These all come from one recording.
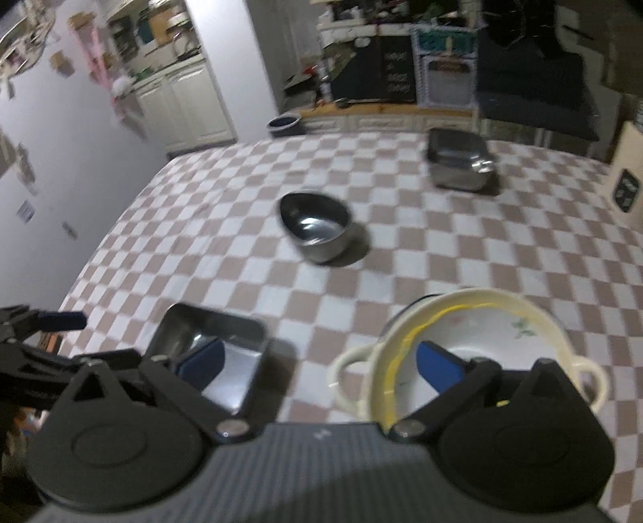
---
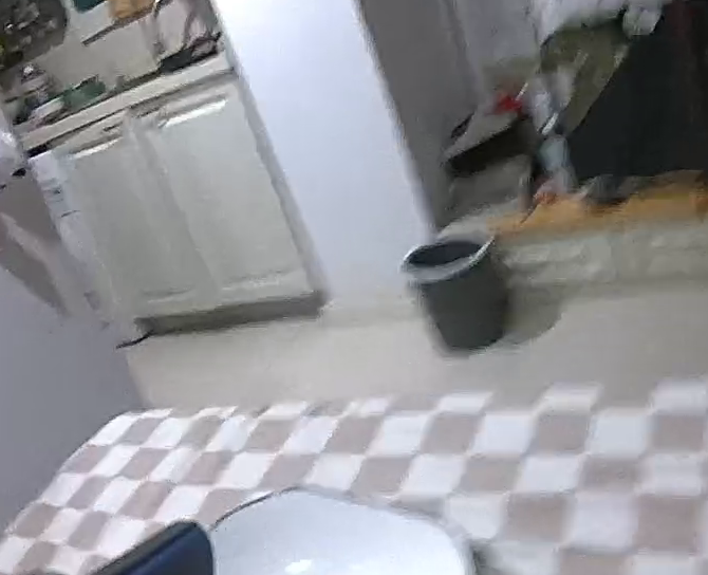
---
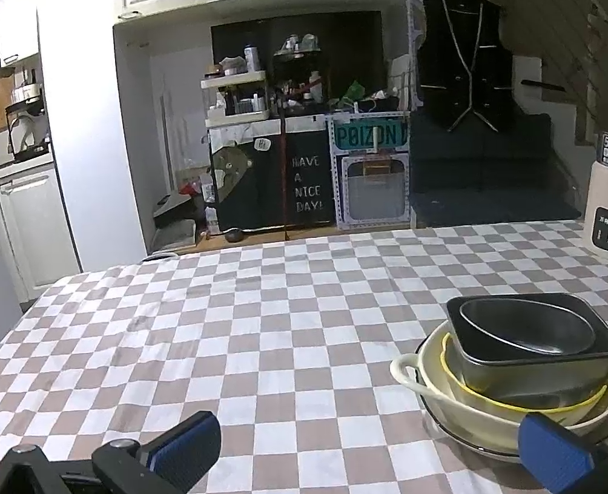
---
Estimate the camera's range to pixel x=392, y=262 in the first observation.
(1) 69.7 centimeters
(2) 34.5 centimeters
2
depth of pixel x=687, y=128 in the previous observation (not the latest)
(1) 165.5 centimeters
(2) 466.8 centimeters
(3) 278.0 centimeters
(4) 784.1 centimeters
1
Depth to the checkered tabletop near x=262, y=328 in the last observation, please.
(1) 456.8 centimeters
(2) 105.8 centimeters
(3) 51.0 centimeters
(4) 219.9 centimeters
3
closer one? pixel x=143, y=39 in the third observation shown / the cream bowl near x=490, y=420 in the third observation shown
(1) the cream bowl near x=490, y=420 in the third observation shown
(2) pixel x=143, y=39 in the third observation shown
1
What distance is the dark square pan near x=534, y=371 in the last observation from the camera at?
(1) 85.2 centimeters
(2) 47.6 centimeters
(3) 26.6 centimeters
3
